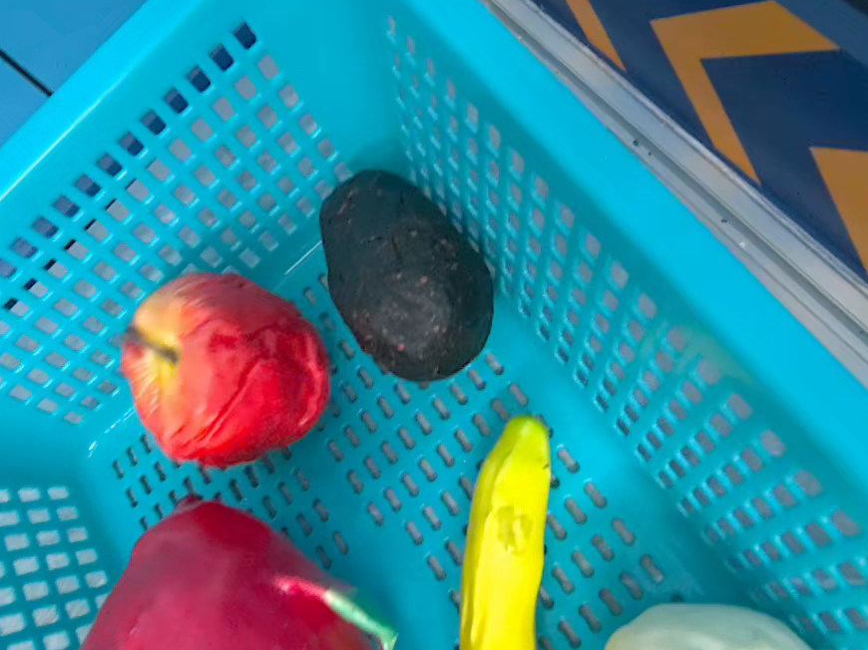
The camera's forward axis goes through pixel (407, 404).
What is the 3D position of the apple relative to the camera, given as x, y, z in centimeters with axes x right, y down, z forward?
(-5.7, -1.3, 22.7)
